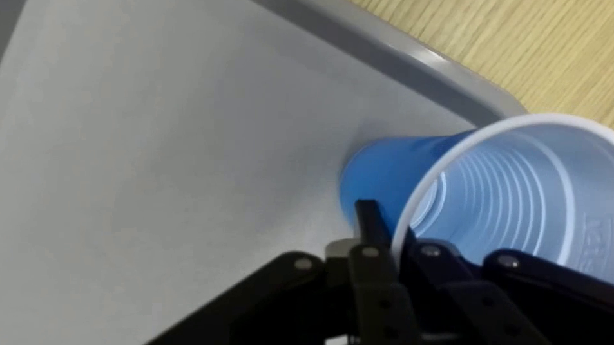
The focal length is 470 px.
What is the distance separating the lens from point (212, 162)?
0.830 feet

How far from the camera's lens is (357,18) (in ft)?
0.76

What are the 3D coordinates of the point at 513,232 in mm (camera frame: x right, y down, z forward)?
(91, 26, 211)

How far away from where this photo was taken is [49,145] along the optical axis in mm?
245

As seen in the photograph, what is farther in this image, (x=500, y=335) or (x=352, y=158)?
(x=352, y=158)

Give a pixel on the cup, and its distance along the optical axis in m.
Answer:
[524, 199], 0.206 m

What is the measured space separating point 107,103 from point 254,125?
7.8 cm

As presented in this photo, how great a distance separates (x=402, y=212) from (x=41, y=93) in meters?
0.20

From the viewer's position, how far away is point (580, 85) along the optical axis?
0.865ft

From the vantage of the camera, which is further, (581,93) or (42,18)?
(581,93)

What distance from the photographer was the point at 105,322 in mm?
265

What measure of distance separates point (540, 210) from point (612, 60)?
0.402 feet

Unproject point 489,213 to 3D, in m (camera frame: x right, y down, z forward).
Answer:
(0.087, 0.020, 0.228)

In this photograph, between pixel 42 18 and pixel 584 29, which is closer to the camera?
pixel 42 18

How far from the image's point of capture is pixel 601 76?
26.4 cm

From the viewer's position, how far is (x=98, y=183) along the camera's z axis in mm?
251

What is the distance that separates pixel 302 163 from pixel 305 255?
135 millimetres

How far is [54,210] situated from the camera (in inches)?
9.90
